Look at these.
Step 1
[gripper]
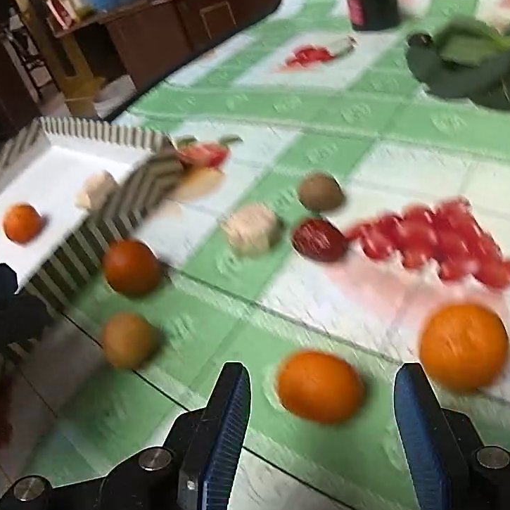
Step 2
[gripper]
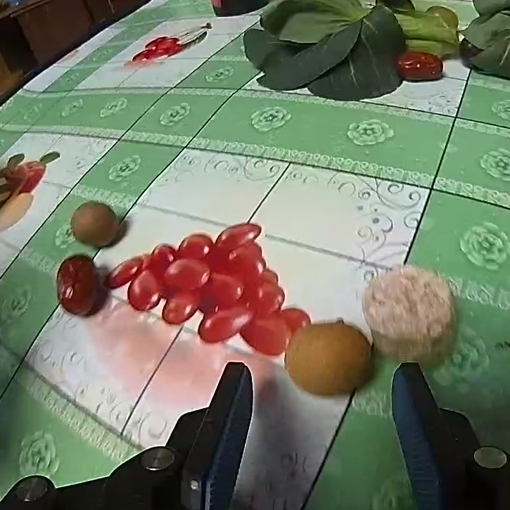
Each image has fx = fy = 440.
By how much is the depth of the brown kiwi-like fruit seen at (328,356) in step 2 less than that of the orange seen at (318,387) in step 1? 2.5 cm
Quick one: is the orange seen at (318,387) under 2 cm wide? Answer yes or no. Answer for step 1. No
